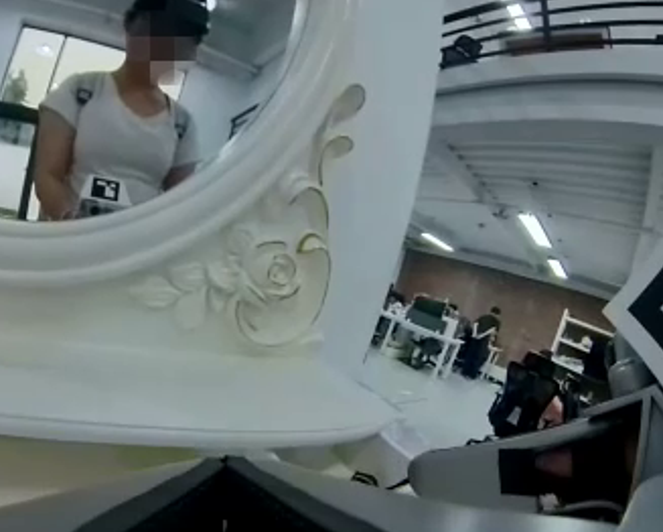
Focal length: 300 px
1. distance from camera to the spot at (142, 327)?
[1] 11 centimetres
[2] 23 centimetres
[2] 23 centimetres
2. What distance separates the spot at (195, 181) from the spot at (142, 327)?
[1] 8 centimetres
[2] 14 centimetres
[2] 14 centimetres
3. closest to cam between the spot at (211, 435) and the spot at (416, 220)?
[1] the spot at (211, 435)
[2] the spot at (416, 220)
[1] the spot at (211, 435)
